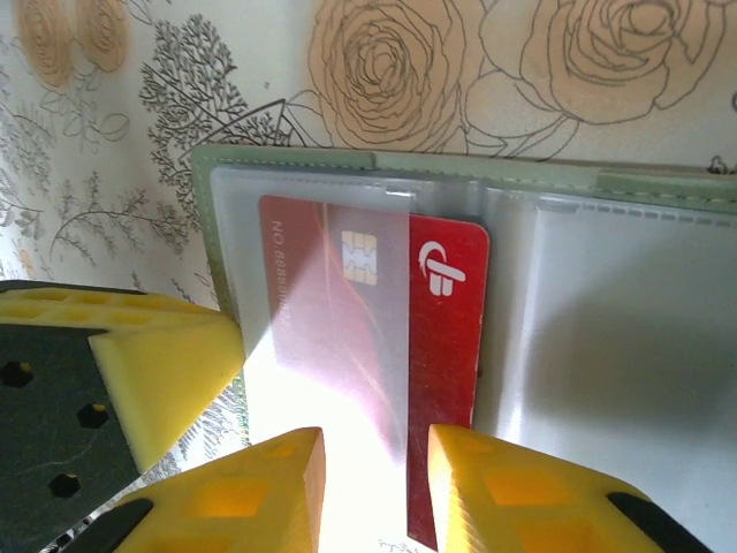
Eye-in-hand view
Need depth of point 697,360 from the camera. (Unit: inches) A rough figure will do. 3 in
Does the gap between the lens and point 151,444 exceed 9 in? No
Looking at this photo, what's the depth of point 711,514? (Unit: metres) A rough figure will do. 0.08 m
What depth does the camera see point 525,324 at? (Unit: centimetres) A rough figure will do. 9 cm
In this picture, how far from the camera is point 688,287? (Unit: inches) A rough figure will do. 3 in
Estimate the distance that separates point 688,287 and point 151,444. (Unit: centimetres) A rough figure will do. 11 cm
